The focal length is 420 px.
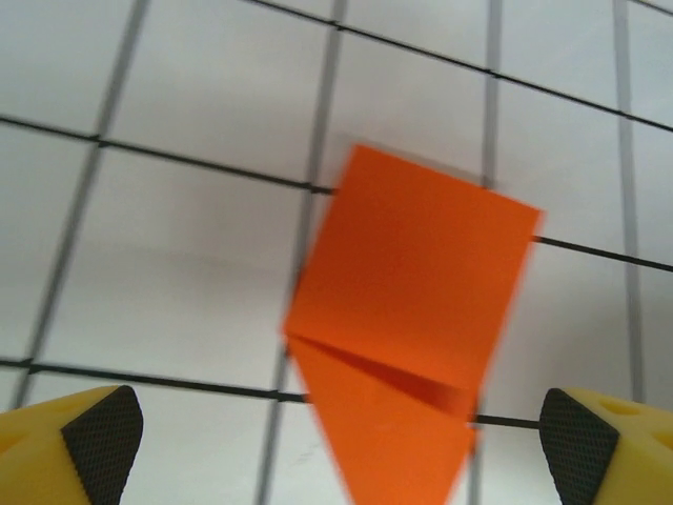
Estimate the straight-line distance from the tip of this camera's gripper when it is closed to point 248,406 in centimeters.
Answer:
10.0

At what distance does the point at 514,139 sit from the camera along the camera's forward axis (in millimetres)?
247

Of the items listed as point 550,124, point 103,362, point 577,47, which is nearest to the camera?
point 103,362

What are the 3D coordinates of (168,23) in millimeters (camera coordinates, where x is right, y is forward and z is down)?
(-84, 209, -117)

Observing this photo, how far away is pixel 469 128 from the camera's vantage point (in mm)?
241

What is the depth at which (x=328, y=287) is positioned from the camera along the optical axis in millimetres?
193

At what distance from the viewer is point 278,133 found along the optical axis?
0.692 feet

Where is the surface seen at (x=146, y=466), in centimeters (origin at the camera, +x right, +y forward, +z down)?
(-7.6, 16.6, 8.5)

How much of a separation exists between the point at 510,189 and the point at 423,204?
73 millimetres

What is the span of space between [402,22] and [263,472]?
0.251 meters

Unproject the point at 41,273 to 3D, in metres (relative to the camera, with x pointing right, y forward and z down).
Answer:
(-0.122, 0.172, 0.008)

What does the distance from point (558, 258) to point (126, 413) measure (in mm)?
230

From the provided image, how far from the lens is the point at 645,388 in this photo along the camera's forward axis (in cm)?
23.2

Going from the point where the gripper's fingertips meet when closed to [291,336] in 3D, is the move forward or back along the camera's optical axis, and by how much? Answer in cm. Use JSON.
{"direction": "forward", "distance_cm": 9.6}

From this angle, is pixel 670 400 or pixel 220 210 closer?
pixel 220 210

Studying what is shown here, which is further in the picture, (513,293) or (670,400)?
(670,400)

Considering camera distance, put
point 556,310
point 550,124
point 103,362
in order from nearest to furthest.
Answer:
point 103,362 < point 556,310 < point 550,124

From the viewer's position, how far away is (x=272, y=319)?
7.51 inches

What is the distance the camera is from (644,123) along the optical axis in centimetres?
27.7

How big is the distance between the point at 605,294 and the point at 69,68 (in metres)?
0.305

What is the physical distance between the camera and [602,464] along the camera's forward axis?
0.074m

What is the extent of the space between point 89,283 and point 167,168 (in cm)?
6.1

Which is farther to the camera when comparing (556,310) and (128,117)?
(556,310)

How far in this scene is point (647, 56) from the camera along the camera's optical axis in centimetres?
29.1

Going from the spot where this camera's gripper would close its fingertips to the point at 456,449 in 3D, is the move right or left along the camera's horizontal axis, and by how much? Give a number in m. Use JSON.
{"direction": "right", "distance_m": 0.049}

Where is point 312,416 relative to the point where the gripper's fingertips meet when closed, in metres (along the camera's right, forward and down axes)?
(-0.011, 0.092, 0.038)
